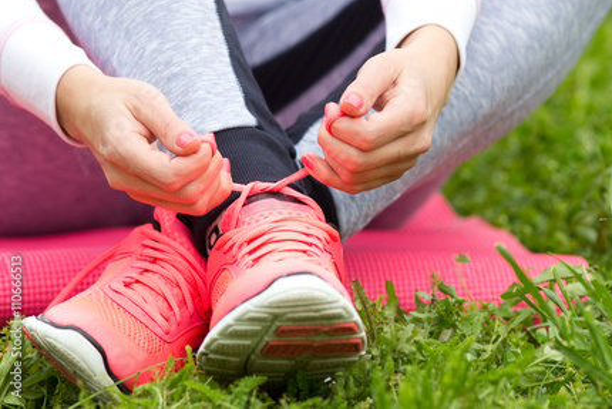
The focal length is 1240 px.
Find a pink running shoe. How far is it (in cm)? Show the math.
Position in the image: (278, 290)
Edges: (269, 184), (283, 379)
Apparent size = √((283 − 269)² + (379 − 184)²) = 196 px
Physical size ≈ 11.8 cm
Distance = focal length × physical size ÷ apparent size = 1240 × 11.8 ÷ 196 = 74.7 cm
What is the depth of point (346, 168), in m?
0.810
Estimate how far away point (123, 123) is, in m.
0.773
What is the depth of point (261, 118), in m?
0.863
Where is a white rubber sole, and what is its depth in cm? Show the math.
Position in the image: (286, 334)
Edges: (198, 351), (359, 318)
Apparent size = √((359 − 198)² + (351 − 318)²) = 164 px
Physical size ≈ 9.7 cm
Distance = focal length × physical size ÷ apparent size = 1240 × 9.7 ÷ 164 = 73.3 cm
